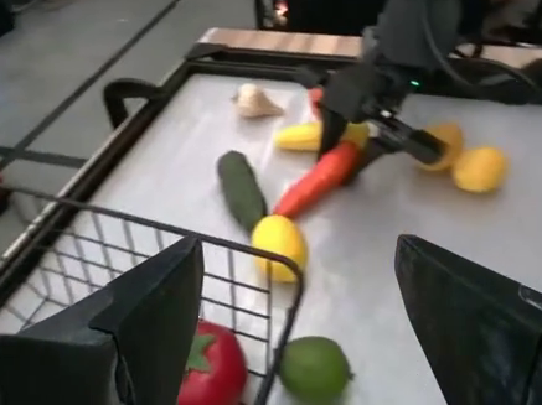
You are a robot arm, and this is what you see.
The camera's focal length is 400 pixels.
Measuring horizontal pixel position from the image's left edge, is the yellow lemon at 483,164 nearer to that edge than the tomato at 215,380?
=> no
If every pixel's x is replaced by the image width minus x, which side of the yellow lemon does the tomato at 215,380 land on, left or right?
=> right
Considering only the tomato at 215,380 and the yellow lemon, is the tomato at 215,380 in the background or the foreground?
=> the foreground
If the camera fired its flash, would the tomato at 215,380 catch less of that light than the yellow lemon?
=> no
